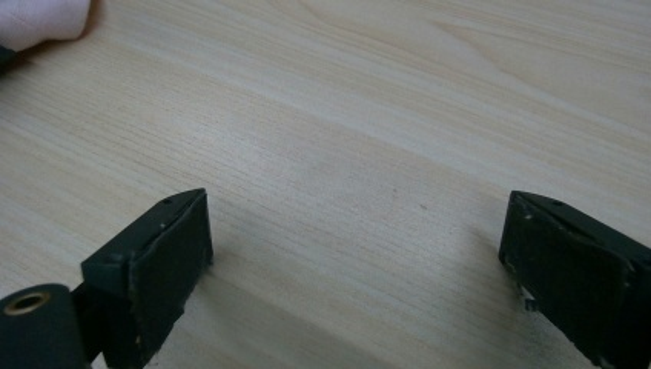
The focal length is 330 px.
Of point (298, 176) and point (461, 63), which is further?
point (461, 63)

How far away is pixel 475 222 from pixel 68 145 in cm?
14.6

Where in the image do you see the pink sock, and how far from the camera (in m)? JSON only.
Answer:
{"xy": [39, 19], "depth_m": 0.137}

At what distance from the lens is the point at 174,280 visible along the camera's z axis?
6.9 centimetres

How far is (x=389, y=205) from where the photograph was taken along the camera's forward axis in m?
0.111

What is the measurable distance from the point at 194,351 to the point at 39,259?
58mm

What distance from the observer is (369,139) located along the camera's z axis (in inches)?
4.83

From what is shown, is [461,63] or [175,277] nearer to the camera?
[175,277]

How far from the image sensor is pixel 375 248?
0.104 metres

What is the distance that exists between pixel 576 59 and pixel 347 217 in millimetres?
123

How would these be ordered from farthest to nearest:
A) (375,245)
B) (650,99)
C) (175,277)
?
(650,99)
(375,245)
(175,277)

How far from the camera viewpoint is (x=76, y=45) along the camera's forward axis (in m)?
0.146

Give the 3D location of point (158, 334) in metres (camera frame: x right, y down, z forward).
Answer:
(-0.032, 0.029, 0.063)

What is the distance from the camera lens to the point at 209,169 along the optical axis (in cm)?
11.7

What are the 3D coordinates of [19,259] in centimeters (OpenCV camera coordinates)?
(-9.4, 2.3, 10.2)

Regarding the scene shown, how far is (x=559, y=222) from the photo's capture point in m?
0.071

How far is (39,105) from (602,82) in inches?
8.88

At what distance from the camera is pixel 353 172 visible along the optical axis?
116 mm
